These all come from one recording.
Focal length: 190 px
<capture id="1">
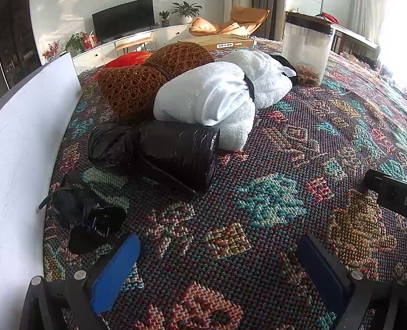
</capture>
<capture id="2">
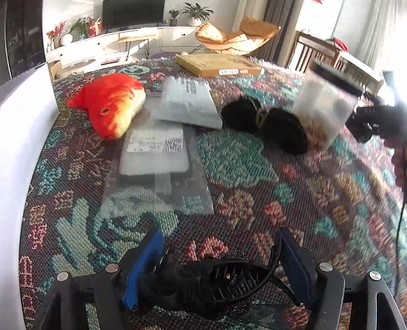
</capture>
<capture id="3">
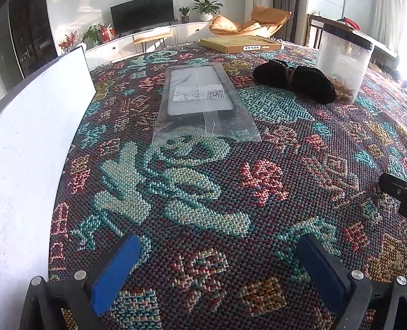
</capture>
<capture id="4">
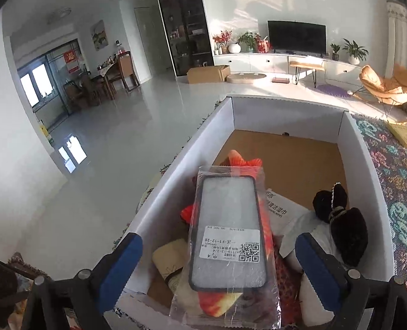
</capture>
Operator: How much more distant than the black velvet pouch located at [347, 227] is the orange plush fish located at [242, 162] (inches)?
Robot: 5.3 inches
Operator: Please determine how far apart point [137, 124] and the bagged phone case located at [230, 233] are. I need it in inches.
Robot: 88.9 inches
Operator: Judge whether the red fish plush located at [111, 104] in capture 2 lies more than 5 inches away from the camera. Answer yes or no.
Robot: yes
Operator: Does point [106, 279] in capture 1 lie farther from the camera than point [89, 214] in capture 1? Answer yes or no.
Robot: no
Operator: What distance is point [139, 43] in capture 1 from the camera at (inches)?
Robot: 79.7 inches
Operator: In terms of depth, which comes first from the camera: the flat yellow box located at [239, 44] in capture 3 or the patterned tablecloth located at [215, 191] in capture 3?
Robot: the patterned tablecloth
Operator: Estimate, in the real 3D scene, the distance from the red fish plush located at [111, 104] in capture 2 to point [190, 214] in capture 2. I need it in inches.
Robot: 5.8 inches
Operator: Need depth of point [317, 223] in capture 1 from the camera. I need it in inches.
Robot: 4.2 inches
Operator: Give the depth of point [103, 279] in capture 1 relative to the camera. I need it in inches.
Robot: 2.4 inches
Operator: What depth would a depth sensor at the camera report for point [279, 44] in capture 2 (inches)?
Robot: 78.5 inches
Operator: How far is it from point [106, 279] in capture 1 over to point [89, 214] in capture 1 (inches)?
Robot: 1.7 inches
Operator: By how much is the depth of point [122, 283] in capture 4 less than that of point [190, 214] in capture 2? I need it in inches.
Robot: 3.5 inches
